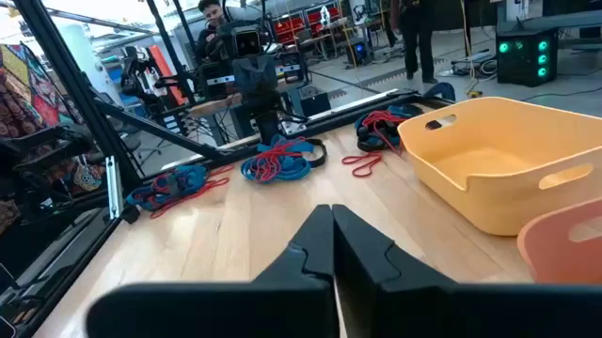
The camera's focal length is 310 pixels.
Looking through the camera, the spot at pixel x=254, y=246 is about 15.9 inches away.
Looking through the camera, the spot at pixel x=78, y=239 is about 23.0 inches away.
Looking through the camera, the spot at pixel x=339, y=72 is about 200.6 inches away.
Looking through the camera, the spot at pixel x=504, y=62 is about 119.4 inches away.
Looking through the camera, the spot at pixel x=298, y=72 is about 23.3 inches away.
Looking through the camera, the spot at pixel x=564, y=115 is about 12.5 inches away.
